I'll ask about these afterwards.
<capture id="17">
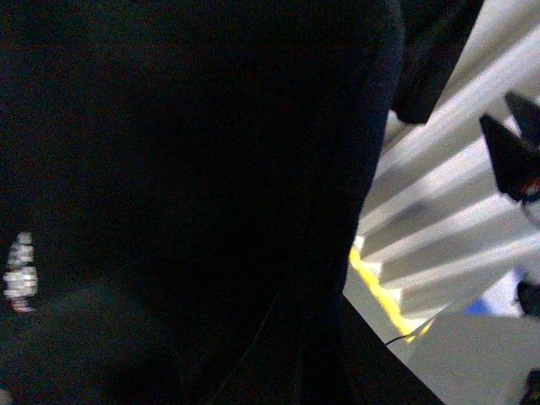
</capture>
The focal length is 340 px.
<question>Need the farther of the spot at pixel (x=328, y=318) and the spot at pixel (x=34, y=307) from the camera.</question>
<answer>The spot at pixel (x=34, y=307).</answer>
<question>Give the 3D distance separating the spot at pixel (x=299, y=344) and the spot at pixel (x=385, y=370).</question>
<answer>16mm.</answer>
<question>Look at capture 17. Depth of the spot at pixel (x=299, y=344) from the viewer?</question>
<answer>66mm.</answer>
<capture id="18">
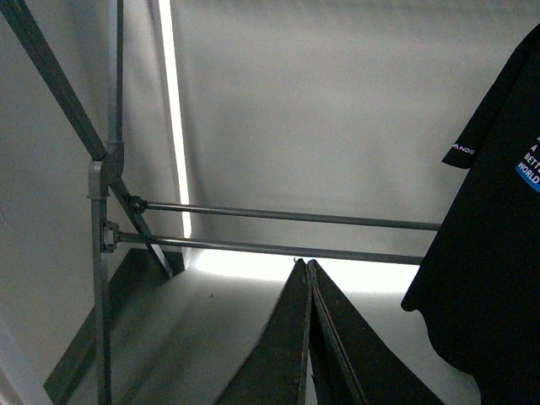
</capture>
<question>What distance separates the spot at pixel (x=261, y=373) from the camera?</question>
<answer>60mm.</answer>
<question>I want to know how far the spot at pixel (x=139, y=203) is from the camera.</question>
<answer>1110mm.</answer>
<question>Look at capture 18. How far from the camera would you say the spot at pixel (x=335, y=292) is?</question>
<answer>83mm.</answer>
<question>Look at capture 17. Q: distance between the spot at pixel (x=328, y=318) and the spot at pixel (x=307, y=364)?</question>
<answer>10mm.</answer>
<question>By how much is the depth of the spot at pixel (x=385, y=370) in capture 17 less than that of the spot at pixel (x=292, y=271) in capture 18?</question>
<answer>29mm.</answer>
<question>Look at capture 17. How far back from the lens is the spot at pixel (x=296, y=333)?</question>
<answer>68mm.</answer>
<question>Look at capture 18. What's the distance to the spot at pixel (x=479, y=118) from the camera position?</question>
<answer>701mm.</answer>
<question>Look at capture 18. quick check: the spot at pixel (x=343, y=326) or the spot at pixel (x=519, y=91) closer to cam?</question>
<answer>The spot at pixel (x=343, y=326).</answer>
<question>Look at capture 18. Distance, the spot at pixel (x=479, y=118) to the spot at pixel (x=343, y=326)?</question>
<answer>788mm.</answer>
